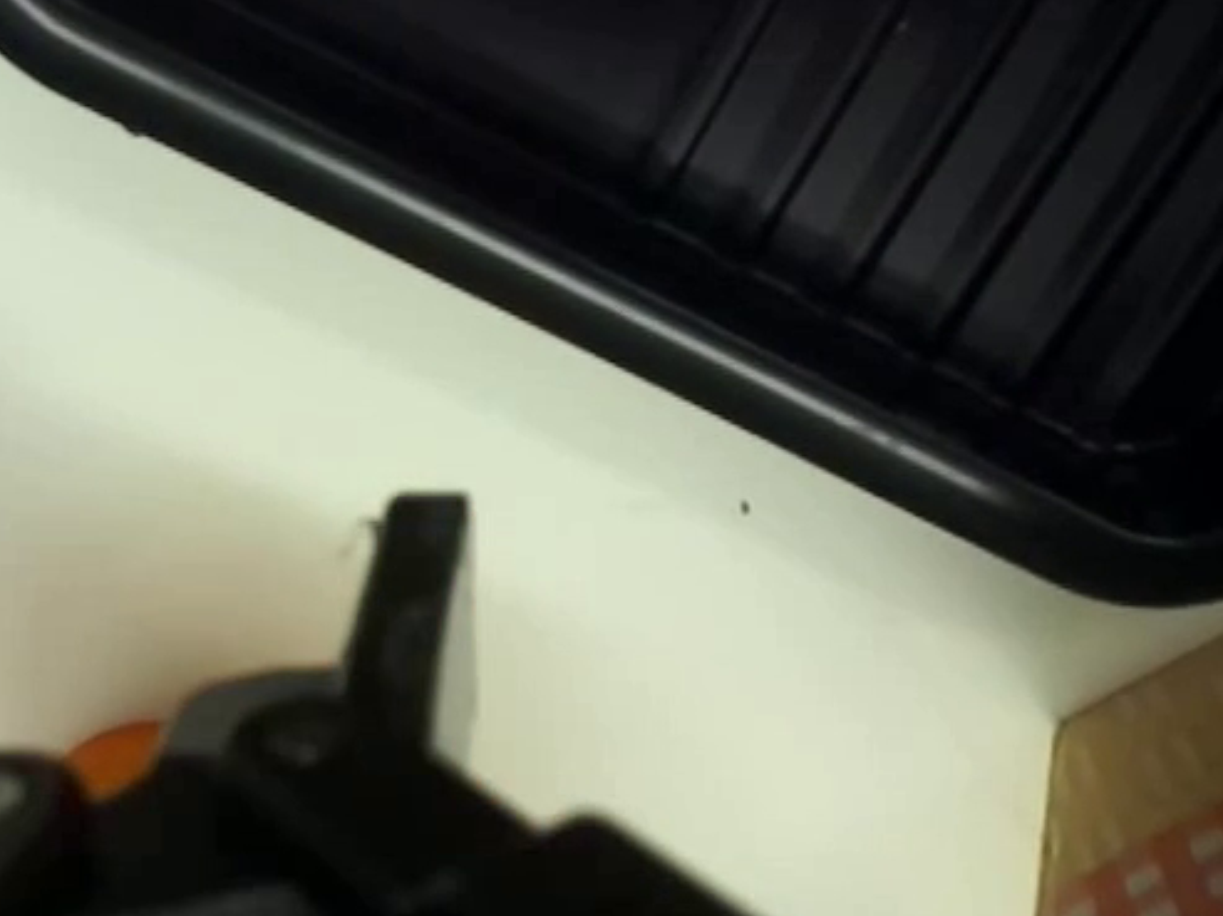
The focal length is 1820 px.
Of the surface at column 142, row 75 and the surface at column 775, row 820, the surface at column 775, row 820 is lower.
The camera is 28.3 centimeters above the table.
